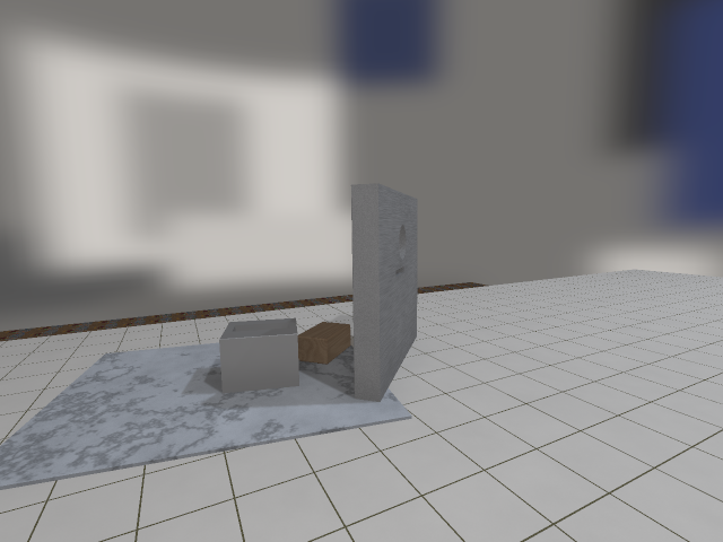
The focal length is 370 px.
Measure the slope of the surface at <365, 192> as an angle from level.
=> About 90 degrees.
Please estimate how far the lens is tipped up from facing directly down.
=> About 83 degrees.
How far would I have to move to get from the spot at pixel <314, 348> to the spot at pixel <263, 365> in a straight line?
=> About 3.1 in.
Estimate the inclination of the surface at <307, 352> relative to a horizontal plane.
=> About 90 degrees.
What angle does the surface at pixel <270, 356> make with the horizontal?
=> About 90 degrees.
